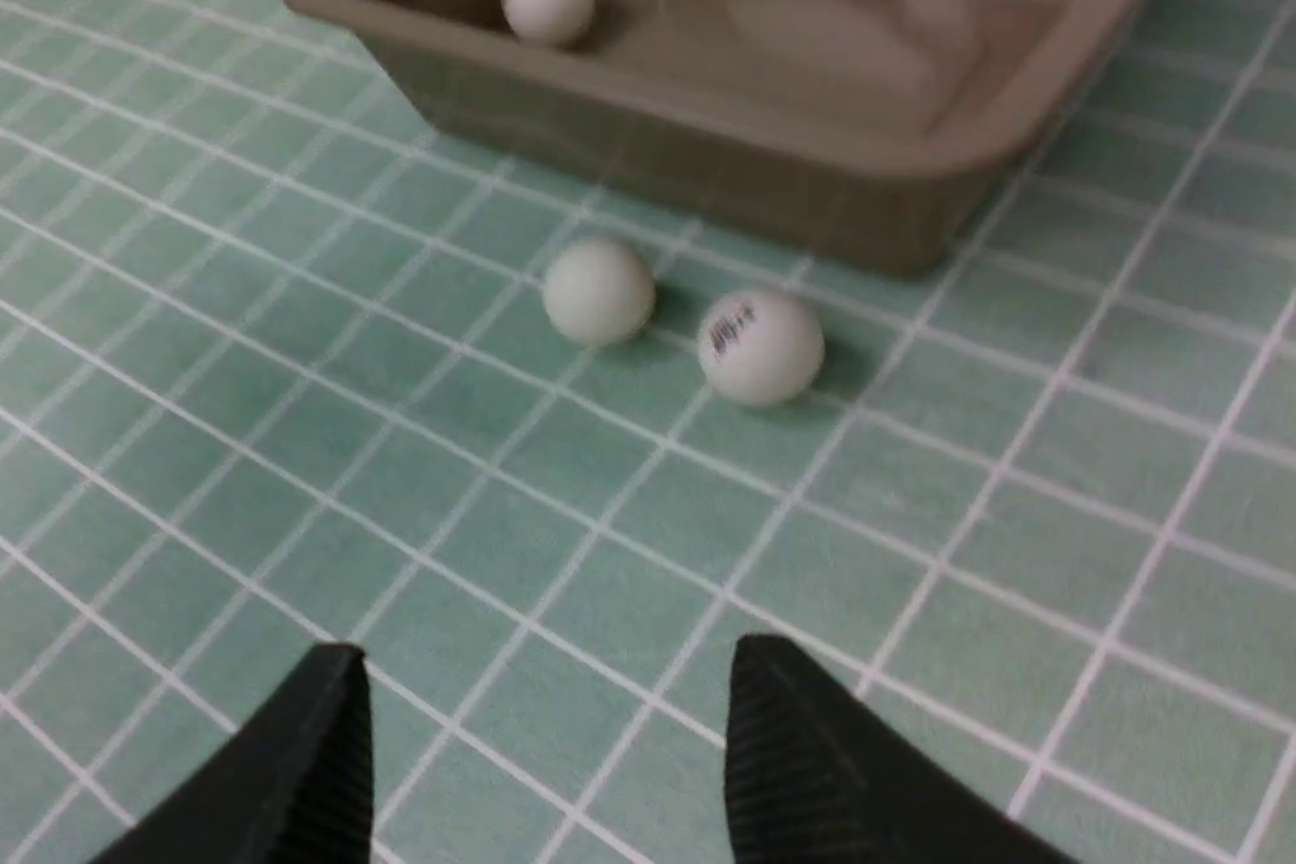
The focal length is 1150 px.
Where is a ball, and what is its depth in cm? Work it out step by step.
Location: (762, 344)
Edge pixels: (698, 347), (823, 347)
Apparent size = 823 − 698 = 125 px
Actual size ≈ 4.1 cm
Distance = focal length × actual size ÷ apparent size = 1150 × 4.1 ÷ 125 = 37.7 cm
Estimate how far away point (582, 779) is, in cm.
34.0
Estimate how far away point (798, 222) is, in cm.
40.8
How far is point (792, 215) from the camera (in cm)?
40.4
